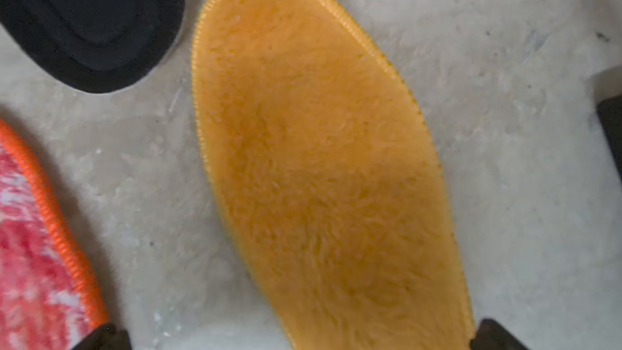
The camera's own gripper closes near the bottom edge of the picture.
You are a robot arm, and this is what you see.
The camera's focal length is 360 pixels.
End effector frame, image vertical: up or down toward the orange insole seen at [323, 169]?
up
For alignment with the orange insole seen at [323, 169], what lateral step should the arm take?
right by 0.9 cm
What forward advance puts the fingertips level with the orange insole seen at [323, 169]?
approx. 4.8 cm
